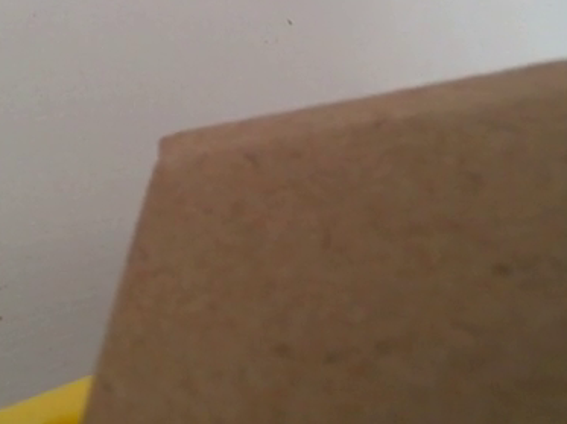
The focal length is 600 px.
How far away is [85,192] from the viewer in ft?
0.529

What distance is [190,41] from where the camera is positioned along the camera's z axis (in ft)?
0.643

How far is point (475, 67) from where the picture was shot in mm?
345

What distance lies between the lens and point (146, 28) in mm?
183

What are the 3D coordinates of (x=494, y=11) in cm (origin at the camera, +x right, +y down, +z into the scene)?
(13.2, -12.7, 38.0)

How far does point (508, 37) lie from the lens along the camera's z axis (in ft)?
1.265

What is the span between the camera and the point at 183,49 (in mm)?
193

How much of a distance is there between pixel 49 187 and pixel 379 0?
19.6 cm

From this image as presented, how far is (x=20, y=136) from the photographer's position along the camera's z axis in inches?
5.88

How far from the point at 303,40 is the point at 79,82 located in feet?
0.346

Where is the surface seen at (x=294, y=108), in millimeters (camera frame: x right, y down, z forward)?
(4, -40, 230)

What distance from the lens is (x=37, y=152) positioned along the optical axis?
0.152 metres

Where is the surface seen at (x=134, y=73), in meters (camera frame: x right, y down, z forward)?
(-0.046, -0.043, 0.178)

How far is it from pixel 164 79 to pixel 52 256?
0.068m

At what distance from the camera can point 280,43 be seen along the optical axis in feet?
0.751
